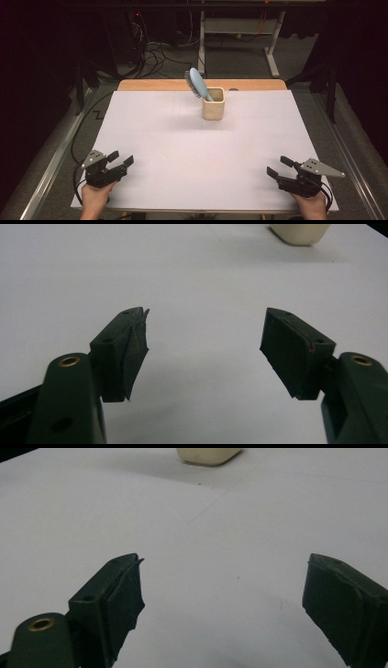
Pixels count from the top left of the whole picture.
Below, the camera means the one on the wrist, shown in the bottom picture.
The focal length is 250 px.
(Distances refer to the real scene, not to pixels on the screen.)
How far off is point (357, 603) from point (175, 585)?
127mm

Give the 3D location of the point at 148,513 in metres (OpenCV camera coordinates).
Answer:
(-0.047, -0.047, 0.267)

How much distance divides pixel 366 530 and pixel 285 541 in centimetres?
6.3

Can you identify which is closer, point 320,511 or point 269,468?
point 320,511

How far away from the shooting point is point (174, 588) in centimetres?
18.0

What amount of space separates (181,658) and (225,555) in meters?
0.089

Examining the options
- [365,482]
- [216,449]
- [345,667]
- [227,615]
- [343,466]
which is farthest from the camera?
[216,449]

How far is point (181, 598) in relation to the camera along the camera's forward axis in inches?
6.75

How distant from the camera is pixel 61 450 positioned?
51.6 centimetres

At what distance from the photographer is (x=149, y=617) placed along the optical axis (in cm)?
16.4

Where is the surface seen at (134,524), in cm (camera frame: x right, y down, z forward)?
(-5.9, -3.3, 25.4)

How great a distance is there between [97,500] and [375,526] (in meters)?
0.290

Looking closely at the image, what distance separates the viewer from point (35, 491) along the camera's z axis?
37.0 cm

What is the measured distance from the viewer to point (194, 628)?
15.2cm

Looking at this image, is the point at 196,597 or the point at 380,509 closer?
the point at 196,597

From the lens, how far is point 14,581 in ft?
0.712

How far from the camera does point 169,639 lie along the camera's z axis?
14.9cm

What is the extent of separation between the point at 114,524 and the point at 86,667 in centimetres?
20.6

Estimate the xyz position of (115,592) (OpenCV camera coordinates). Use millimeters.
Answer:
(-24, 10, 77)

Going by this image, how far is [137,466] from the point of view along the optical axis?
1.243ft

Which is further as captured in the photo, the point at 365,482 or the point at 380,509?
the point at 365,482

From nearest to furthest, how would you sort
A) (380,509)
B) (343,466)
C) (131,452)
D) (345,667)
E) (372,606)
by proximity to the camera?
(372,606) < (345,667) < (380,509) < (343,466) < (131,452)

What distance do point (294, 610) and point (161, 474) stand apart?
0.263 m
